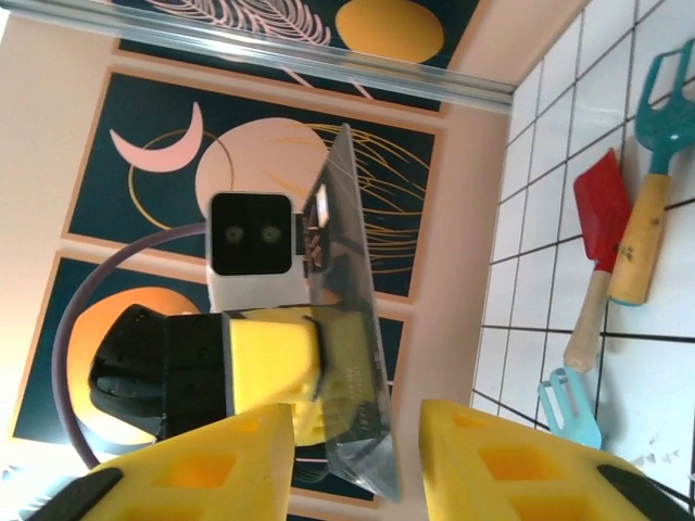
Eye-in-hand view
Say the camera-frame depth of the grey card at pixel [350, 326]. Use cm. Approximately 10.7 cm
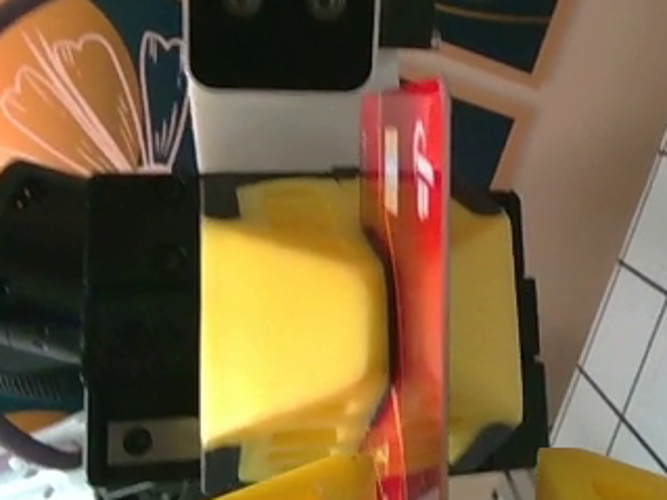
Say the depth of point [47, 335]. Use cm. Approximately 25.5 cm
